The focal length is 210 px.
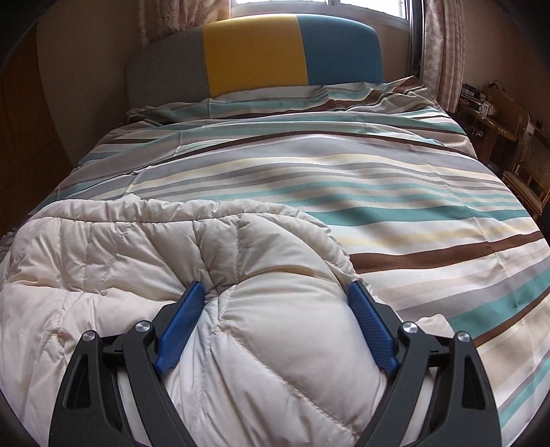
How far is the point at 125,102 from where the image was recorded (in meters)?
0.649

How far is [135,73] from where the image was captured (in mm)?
550

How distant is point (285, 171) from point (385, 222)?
0.115m

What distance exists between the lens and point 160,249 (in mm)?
127

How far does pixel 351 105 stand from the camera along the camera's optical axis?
60.5cm

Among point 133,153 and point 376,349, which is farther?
point 133,153

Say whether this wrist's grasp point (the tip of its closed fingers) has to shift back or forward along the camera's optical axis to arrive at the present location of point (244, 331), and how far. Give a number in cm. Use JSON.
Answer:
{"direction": "back", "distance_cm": 4.1}

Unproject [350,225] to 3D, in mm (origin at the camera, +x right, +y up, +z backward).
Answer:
(65, 4, -173)

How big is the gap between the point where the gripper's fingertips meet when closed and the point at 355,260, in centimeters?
6.4

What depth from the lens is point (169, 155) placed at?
1.282ft

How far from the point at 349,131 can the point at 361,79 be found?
526mm

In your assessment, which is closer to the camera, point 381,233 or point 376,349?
point 376,349

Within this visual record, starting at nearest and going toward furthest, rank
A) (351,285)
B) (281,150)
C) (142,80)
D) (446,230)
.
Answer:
1. (351,285)
2. (446,230)
3. (281,150)
4. (142,80)

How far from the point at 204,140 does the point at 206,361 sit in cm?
43.2

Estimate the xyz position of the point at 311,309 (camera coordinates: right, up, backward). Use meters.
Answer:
(0.018, -0.038, -0.094)

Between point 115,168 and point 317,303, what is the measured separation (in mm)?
522

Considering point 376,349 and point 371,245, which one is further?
point 371,245

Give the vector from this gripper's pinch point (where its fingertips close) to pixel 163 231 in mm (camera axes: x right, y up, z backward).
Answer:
(-76, 36, 0)

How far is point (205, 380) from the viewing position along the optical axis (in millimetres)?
72

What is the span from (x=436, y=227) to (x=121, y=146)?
751 millimetres

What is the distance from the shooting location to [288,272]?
0.111 metres

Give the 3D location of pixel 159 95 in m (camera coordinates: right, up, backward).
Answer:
(-0.456, 0.533, -0.623)

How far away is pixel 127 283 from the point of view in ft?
0.363

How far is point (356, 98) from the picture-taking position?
2.045ft

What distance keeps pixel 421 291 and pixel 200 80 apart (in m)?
0.873

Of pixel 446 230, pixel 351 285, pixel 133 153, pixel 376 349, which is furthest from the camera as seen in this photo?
pixel 133 153

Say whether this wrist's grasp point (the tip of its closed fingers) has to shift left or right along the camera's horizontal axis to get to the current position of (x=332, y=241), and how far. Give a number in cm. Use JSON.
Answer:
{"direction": "right", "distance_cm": 3.5}
